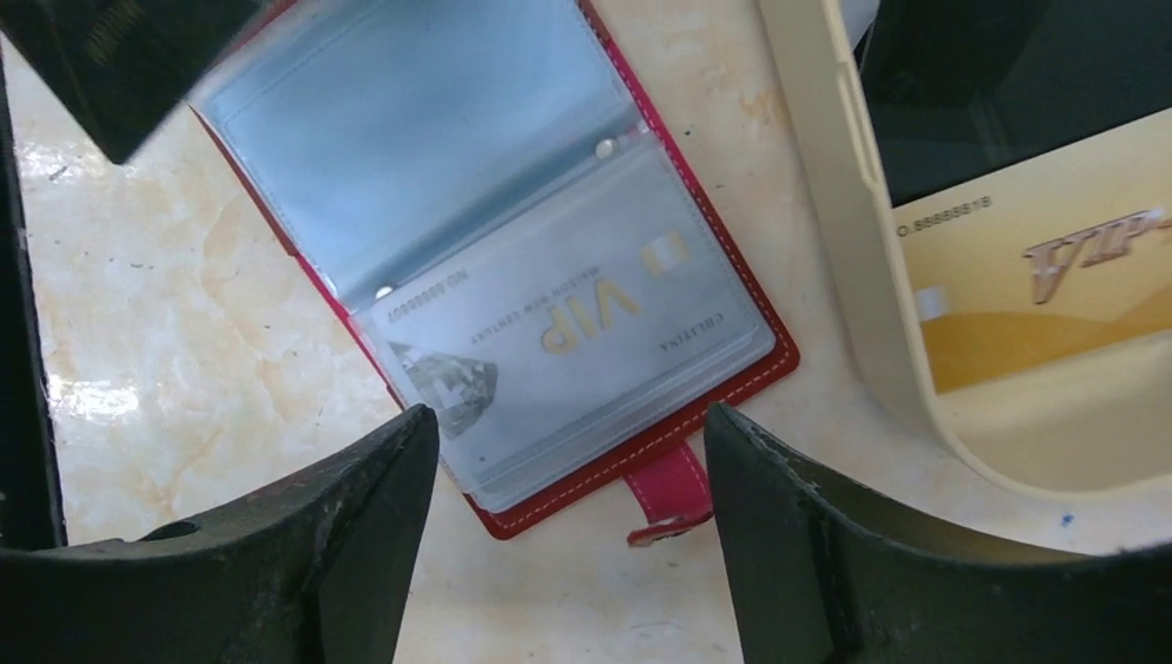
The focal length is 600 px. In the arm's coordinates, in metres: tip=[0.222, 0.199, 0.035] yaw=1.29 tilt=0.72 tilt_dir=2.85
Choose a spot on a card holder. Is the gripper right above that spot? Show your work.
Card holder: at (433, 127)
Where the gripper would land: (570, 406)
Error right in the image ≈ -0.035 m
Error up in the image ≈ 0.072 m
Image right, in the arm's axes = (cos(yaw), sin(yaw)) = (cos(1.29), sin(1.29)) = (0.277, 0.961)
Image up, in the arm's axes = (-sin(yaw), cos(yaw)) = (-0.961, 0.277)
Move = error right × image right + error up × image up = -0.035 × (0.277, 0.961) + 0.072 × (-0.961, 0.277) = (-0.079, -0.014) m
Goal = tip + move = (0.222, 0.199) + (-0.079, -0.014) = (0.143, 0.185) m
Distance to move = √((-0.079)² + (-0.014)²) = 0.080 m
Lined up (within 0.02 m)? 0.080 ≥ 0.02, so no
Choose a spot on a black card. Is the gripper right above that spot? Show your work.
Black card: at (119, 54)
Where the gripper would land: (570, 406)
Error right in the image ≈ -0.076 m
Error up in the image ≈ 0.074 m
Image right, in the arm's axes = (cos(yaw), sin(yaw)) = (cos(1.29), sin(1.29)) = (0.277, 0.961)
Image up, in the arm's axes = (-sin(yaw), cos(yaw)) = (-0.961, 0.277)
Move = error right × image right + error up × image up = -0.076 × (0.277, 0.961) + 0.074 × (-0.961, 0.277) = (-0.092, -0.053) m
Goal = tip + move = (0.222, 0.199) + (-0.092, -0.053) = (0.130, 0.146) m
Distance to move = √((-0.092)² + (-0.053)²) = 0.106 m
Lined up (within 0.02 m)? 0.106 ≥ 0.02, so no
